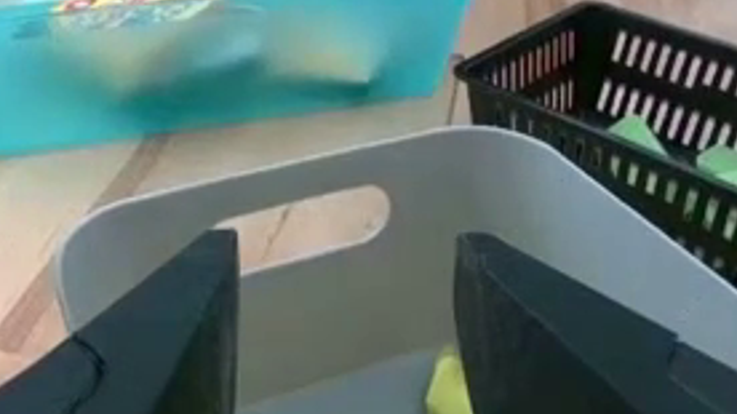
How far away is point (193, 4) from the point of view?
392 millimetres

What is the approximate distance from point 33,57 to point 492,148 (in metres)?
0.219

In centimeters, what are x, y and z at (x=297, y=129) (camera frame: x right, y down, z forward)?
(-3.7, -4.0, 44.1)

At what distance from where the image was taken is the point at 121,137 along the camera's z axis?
426mm

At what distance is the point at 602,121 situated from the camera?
460 mm

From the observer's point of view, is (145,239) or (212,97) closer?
(145,239)

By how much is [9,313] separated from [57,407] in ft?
0.952

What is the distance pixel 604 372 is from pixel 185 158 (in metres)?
0.364

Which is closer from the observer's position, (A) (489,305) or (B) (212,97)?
(A) (489,305)

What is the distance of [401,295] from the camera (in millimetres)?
300

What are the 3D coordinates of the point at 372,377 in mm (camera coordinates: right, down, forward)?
(0, 58, 308)

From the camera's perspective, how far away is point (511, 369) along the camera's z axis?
91 mm

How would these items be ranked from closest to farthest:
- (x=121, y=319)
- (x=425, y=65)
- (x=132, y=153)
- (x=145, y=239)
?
1. (x=121, y=319)
2. (x=145, y=239)
3. (x=132, y=153)
4. (x=425, y=65)

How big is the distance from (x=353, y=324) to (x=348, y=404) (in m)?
0.027

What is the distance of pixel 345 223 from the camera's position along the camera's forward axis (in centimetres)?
39.5

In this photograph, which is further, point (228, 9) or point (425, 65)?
point (425, 65)

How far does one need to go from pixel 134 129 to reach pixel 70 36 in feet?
0.214

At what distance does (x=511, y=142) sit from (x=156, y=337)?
0.216m

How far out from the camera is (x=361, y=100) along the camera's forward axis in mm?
470

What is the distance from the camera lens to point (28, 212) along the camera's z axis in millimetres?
379

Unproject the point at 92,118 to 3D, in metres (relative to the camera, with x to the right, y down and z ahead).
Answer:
(-0.137, -0.043, 0.412)

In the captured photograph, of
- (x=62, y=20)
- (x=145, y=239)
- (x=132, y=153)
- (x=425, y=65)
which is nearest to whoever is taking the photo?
(x=145, y=239)

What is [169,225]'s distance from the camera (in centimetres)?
24.5
